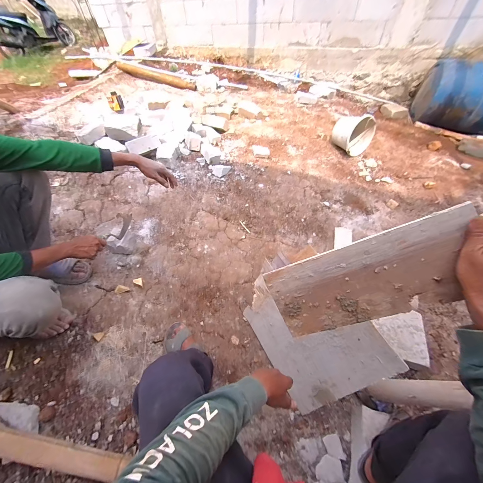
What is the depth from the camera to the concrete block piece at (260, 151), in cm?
162.5
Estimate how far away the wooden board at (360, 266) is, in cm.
40.0
